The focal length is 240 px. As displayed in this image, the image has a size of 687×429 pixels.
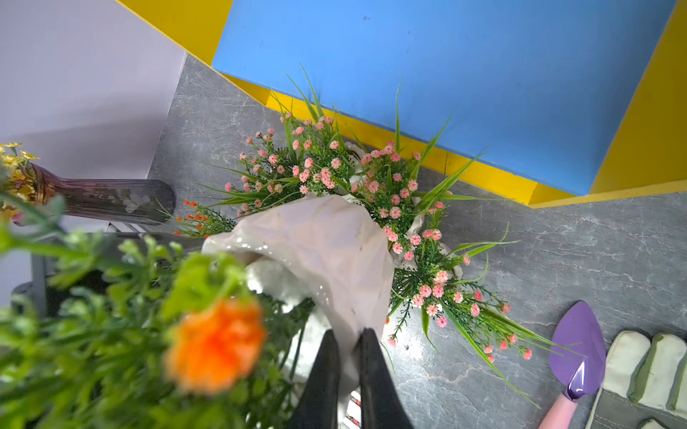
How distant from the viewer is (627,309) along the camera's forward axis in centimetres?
30.8

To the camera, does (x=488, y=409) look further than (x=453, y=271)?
Yes

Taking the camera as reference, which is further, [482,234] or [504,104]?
[482,234]

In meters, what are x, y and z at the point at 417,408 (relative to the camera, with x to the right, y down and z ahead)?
(0.114, 0.296, 0.381)

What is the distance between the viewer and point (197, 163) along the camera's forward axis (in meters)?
0.547

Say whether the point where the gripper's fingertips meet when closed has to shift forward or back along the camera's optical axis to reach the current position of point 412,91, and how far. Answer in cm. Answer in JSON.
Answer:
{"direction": "forward", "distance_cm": 16.9}

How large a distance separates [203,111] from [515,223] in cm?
64.6

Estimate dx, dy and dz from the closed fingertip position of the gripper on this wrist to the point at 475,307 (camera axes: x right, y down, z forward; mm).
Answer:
(120, 35, 128)

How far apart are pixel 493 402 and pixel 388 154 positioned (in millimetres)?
373

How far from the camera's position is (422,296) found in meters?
0.244

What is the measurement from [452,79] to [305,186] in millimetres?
192

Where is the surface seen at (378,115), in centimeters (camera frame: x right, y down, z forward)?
(3.8, -9.9, 27.5)

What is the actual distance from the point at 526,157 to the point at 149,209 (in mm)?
667

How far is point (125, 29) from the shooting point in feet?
1.632

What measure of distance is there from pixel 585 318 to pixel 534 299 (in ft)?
0.182

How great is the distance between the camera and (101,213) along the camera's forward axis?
1.521ft

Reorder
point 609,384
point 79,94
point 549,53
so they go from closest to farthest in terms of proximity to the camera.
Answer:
point 549,53
point 609,384
point 79,94

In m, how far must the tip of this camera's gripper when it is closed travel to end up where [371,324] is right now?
0.012

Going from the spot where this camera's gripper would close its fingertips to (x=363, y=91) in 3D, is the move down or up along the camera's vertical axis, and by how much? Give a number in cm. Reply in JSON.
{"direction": "up", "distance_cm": 17.9}

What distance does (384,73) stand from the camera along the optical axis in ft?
0.902

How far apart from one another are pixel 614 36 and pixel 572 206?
0.199 m

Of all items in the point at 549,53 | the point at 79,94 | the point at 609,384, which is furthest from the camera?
the point at 79,94

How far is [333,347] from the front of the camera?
0.278 ft

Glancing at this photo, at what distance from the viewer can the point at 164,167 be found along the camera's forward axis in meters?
0.580

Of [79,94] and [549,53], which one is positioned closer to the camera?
[549,53]

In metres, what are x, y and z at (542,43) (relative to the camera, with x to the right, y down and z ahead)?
(0.187, -0.145, 0.227)

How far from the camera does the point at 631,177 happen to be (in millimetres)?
177
